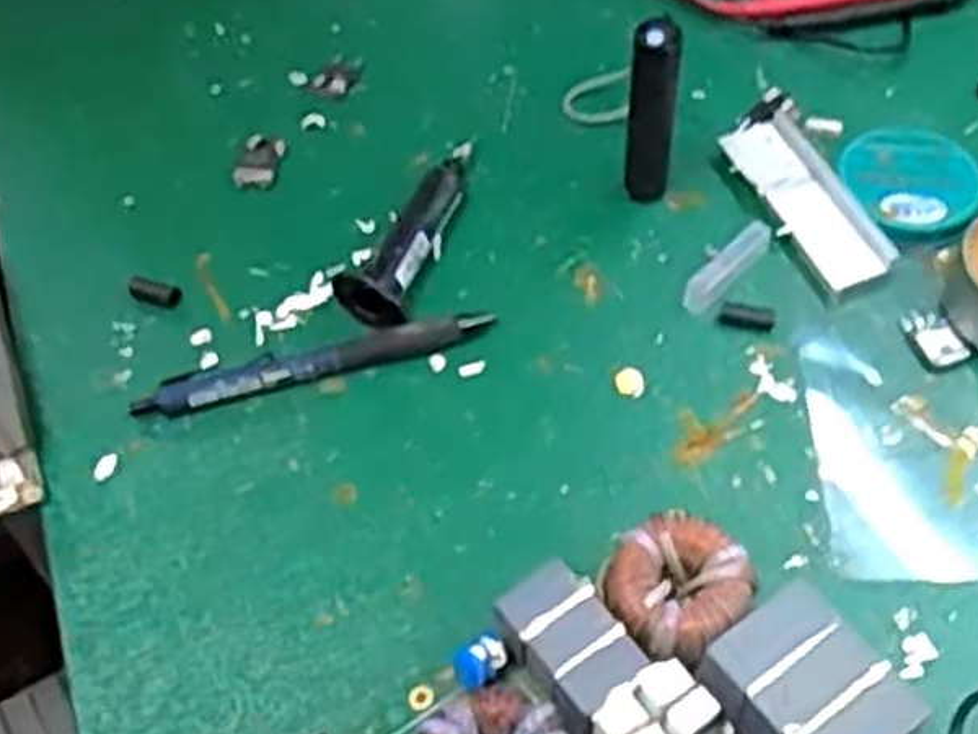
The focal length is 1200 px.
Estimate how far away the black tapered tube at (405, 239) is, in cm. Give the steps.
Edges: (471, 147), (336, 300)
Actual span across the line of sight ≈ 8.5 cm
Apparent span = √((471 − 336)² + (300 − 147)²) = 204 px
Distance = focal length × actual span ÷ apparent span = 1200 × 8.5 ÷ 204 = 50.0 cm
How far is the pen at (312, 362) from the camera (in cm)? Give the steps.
Edges: (129, 408), (495, 321)
Actual span across the line of sight ≈ 14.6 cm
Apparent span = √((495 − 129)² + (408 − 321)²) = 376 px
Distance = focal length × actual span ÷ apparent span = 1200 × 14.6 ÷ 376 = 46.6 cm
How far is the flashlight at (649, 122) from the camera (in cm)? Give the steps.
Edges: (660, 15), (645, 205)
Actual span across the line of sight ≈ 7.9 cm
Apparent span = √((660 − 645)² + (205 − 15)²) = 191 px
Distance = focal length × actual span ÷ apparent span = 1200 × 7.9 ÷ 191 = 49.6 cm
